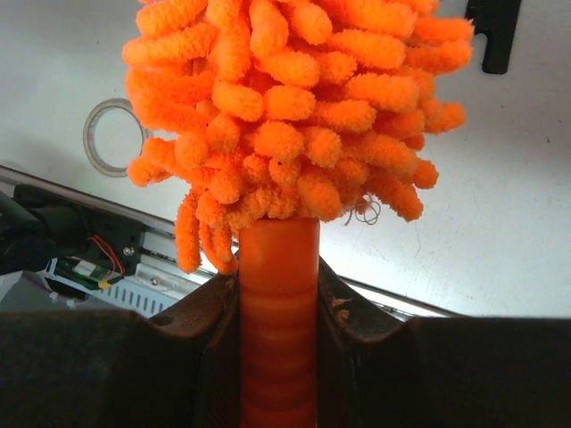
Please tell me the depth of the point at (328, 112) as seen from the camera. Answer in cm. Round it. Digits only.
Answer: 9
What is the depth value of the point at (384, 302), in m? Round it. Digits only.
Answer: 0.38
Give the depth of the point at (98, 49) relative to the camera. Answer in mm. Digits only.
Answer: 425
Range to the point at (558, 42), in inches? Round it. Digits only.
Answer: 12
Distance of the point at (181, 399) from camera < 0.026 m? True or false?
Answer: false
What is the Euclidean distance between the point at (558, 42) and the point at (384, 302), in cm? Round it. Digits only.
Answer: 29
